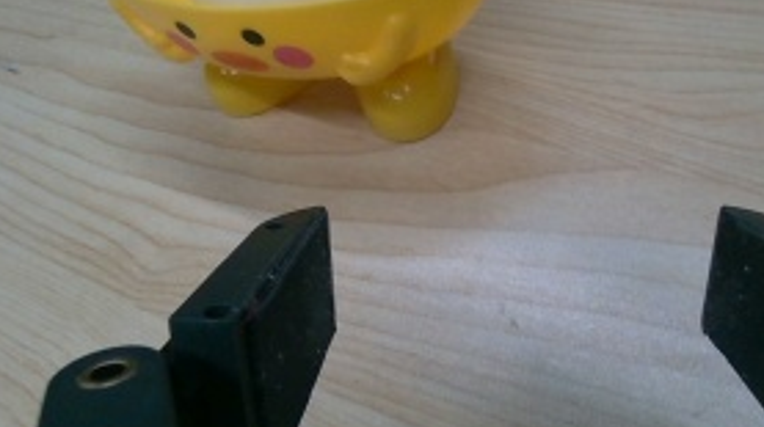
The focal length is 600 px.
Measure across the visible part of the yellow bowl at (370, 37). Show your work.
Physical size: about 9.4 cm
Opposite edges: (125, 17), (470, 17)
Size in the image = 470 - 125 = 345 px
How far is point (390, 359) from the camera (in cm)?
14.7
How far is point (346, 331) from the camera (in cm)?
15.3
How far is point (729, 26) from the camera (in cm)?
18.7
